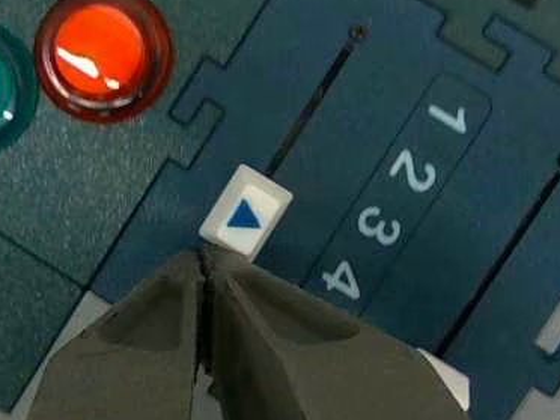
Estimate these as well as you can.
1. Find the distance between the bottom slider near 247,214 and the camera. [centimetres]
15.0 cm
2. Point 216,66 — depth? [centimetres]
14.8 cm
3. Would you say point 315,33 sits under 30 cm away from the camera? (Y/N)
Y
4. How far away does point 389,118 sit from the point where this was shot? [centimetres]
15.4 cm
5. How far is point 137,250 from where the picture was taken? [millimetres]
151 mm
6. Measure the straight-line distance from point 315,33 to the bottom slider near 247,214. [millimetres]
45 mm
